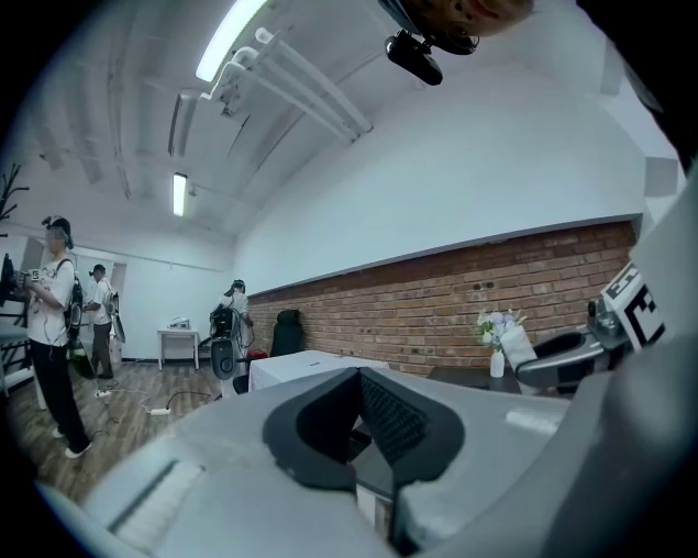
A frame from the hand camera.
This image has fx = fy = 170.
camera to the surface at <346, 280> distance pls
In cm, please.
136.1 centimetres
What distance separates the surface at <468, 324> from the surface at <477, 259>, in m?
0.358 metres
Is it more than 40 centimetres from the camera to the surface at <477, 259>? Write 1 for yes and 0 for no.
1
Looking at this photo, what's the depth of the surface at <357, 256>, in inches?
45.2 inches
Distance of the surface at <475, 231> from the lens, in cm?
68.7 centimetres
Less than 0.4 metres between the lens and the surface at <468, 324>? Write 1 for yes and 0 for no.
0
